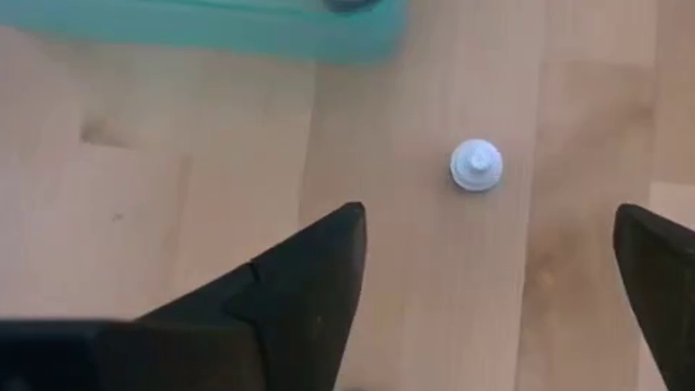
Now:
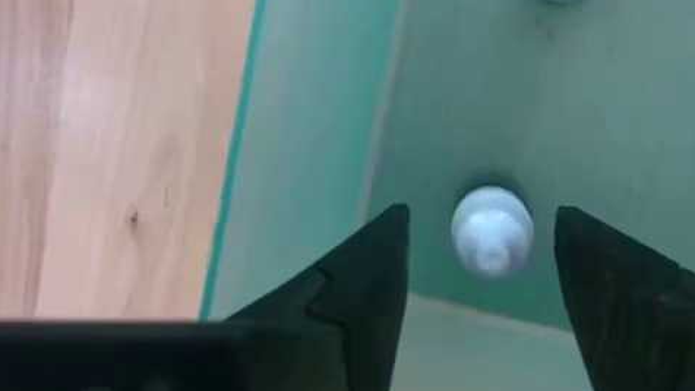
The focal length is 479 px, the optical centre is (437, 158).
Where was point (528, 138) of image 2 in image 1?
out of view
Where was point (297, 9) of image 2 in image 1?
out of view
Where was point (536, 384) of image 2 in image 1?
[132, 81]
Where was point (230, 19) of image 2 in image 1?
out of view
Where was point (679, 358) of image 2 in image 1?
on the gripper
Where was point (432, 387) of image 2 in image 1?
[62, 96]
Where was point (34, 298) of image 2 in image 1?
out of view
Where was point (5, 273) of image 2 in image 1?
out of view
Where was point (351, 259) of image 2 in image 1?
on the gripper
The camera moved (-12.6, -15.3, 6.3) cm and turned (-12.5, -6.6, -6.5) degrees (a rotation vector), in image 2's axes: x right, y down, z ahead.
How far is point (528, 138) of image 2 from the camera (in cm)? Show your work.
In image 1: out of view, so can't triangulate
Estimated depth ≈ 13.1 cm
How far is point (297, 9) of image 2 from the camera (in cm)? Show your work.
In image 1: out of view, so can't triangulate
Estimated depth ≈ 13.5 cm
